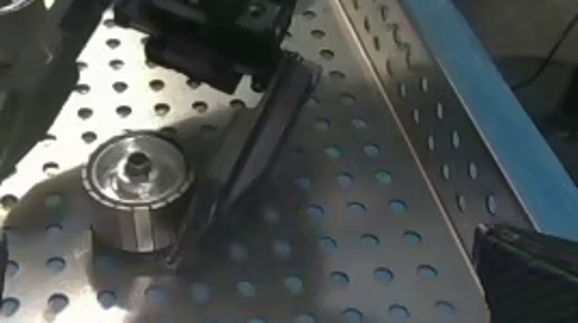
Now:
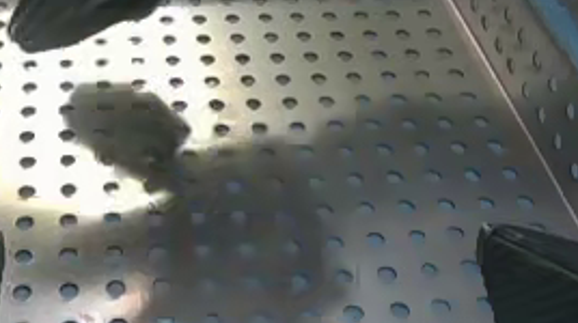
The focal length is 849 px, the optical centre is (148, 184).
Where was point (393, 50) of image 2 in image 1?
hidden
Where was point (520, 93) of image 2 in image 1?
[391, 69]
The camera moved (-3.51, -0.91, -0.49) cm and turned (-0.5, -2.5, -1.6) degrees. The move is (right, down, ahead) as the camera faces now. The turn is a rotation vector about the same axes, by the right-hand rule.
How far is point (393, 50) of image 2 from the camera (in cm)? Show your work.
Same point in image 1: hidden, so can't triangulate
Depth ~ 36.0 cm
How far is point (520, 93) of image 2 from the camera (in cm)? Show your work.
Same point in image 1: (391, 69)
Lens distortion: small
Without the rotation = (391, 69) rotated by (0.5, 2.5, 1.6) degrees = (435, 67)
Parallax in x = 435 - 520 = -85 px
Pixels from centre = 435 - 148 = 287 px
Depth = (focal length * move right - pixels from centre * move ahead) / parallax = (849 * (-3.51) - 287 * (-0.49)) / (-85) = (-2979.99 - (-140.63)) / (-85) = -2839.36 / (-85) = 33.4 cm
